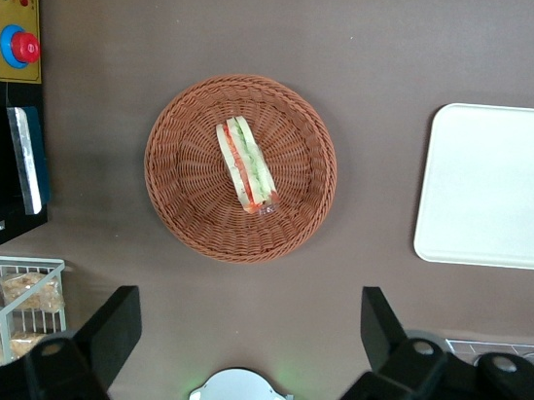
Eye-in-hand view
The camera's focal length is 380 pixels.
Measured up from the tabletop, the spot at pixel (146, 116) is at 0.0 centimeters.
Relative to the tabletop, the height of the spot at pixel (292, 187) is 1.6 centimeters.
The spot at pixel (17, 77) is 7.6 centimeters above the tabletop.
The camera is 60.5 centimeters above the tabletop.
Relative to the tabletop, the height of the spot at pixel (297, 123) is 2.3 centimeters.
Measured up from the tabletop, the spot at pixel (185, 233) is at 4.8 centimeters.
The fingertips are 45.8 centimeters off the tabletop.
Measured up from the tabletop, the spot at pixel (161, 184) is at 4.0 centimeters.
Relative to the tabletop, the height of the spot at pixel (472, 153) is 0.0 centimeters.
